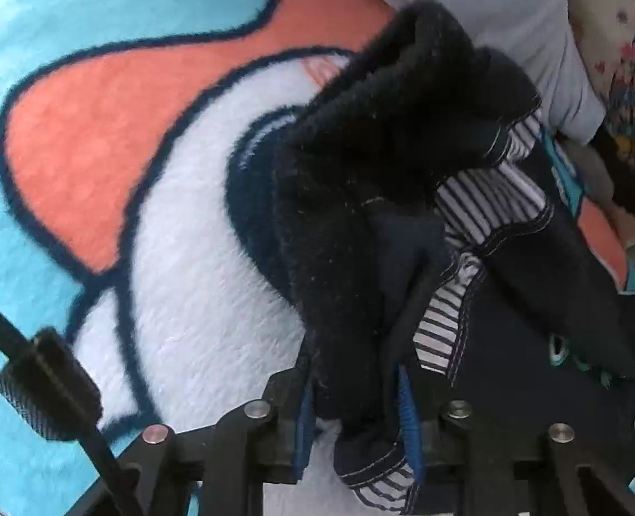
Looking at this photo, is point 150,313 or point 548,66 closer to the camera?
point 150,313

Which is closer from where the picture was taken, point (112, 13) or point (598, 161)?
point (112, 13)

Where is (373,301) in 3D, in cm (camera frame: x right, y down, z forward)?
(1.8, 1.4, 10.7)

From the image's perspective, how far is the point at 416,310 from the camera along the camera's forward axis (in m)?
0.110

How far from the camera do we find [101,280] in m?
0.104

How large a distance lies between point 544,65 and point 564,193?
0.107m

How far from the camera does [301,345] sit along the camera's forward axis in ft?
0.405

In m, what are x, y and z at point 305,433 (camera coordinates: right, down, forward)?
(-0.004, 0.044, 0.077)

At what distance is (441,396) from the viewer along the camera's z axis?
3.18 inches

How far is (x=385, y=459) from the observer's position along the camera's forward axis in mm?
109

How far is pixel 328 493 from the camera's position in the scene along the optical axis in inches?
4.76

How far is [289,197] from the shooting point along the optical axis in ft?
0.344

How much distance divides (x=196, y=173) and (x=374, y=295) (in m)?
0.081

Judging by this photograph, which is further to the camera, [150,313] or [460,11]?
[460,11]

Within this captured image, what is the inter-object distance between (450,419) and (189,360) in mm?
88

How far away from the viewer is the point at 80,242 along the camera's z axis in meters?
0.103

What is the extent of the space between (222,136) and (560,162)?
259 millimetres

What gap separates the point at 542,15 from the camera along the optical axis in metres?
0.129

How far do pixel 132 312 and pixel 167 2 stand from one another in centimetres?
15.0

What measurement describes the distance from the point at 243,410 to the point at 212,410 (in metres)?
0.043

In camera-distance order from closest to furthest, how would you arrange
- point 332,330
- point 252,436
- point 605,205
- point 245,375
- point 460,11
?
point 252,436
point 332,330
point 245,375
point 460,11
point 605,205

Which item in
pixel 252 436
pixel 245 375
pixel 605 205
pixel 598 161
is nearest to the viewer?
pixel 252 436

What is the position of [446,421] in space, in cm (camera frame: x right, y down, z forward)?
(3.0, 3.9, 7.0)
